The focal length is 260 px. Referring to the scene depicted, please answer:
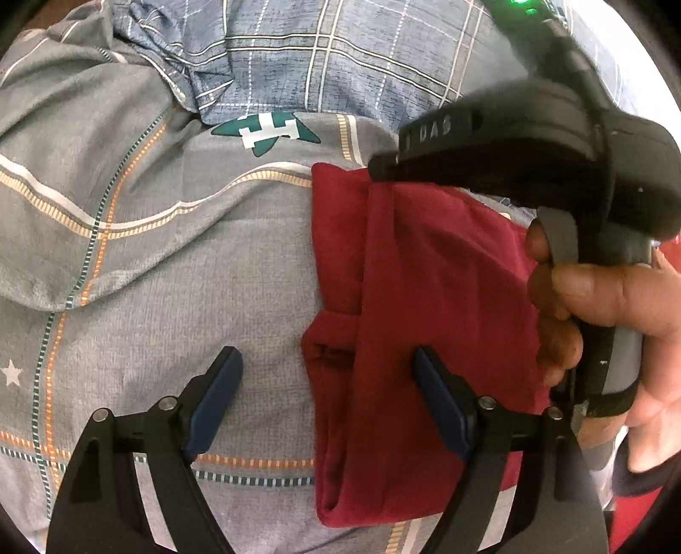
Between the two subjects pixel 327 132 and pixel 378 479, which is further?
pixel 327 132

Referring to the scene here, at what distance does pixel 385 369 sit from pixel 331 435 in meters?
0.039

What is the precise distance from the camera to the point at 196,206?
158 millimetres

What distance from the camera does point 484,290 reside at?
0.484ft

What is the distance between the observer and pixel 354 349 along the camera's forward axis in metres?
0.121

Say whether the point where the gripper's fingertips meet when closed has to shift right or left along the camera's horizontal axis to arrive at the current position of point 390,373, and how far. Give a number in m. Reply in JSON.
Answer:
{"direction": "right", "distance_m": 0.029}

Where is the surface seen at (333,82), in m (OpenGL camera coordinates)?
(0.005, 0.196, -0.207)

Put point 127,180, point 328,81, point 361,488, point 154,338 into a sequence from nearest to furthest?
point 361,488, point 154,338, point 127,180, point 328,81

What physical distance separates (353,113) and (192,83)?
0.592 feet

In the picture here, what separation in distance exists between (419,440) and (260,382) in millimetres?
80

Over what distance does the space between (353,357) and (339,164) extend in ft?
0.582

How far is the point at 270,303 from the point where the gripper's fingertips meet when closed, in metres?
0.039

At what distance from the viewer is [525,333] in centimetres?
13.5

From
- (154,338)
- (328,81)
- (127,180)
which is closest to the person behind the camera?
(154,338)

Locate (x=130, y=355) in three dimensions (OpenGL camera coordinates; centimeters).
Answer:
(-10.2, -3.9, -10.3)

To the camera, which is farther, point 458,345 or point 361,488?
point 458,345

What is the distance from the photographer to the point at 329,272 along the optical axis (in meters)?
0.143

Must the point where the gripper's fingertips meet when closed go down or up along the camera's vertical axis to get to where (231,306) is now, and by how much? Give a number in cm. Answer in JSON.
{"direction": "up", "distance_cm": 2.1}

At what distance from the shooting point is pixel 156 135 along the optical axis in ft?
0.546

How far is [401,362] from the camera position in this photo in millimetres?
117

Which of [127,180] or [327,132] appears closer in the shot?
[127,180]

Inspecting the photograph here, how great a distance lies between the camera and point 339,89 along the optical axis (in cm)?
21.4

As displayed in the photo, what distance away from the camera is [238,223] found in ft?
0.531

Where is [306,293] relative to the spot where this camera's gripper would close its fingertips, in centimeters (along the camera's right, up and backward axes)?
(-1.2, 2.7, -1.5)

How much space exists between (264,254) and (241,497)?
0.133m

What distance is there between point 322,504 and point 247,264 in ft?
0.437

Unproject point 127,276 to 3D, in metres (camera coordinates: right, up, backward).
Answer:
(-0.116, 0.002, -0.120)
